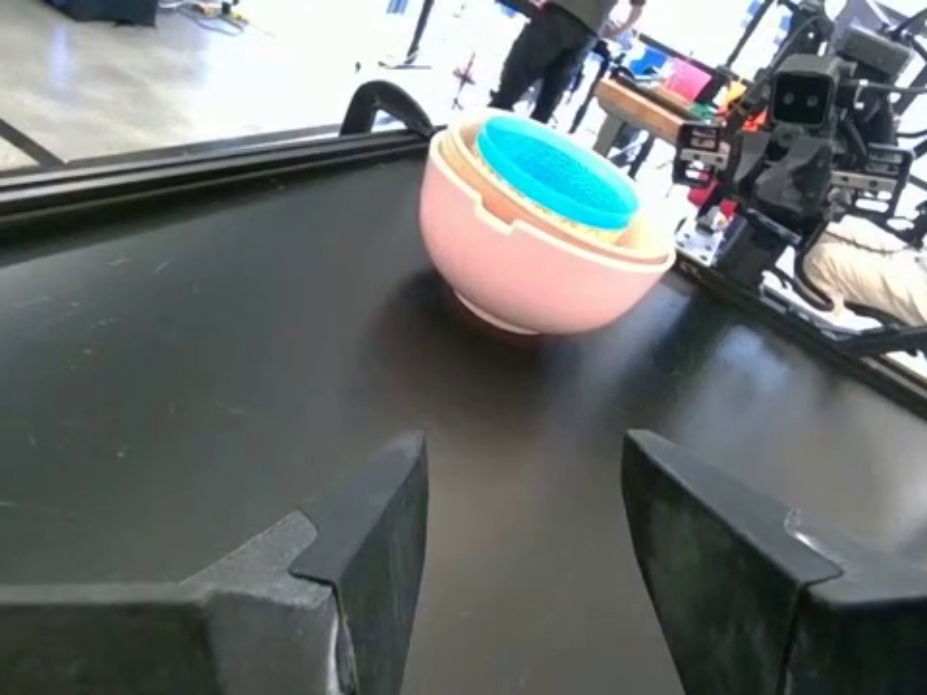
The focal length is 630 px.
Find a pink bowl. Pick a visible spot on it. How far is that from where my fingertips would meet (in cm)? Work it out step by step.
Where the fingertips would meet: pixel (524, 462), depth ~ 11.0 cm
Pink bowl: pixel (541, 286), depth ~ 38.4 cm
Ahead = object depth - fingertip depth = 38.4 - 11.0 = 27.4 cm
Right of the fingertips ~ 3.6 cm
Down from the fingertips ~ -6.0 cm
Total distance = sqrt(ahead**2 + right**2 + down**2) = sqrt(27.4**2 + 3.6**2 + (-6.0)**2) = 28.3 cm
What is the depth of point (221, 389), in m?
0.296
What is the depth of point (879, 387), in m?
0.661
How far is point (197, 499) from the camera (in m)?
0.245
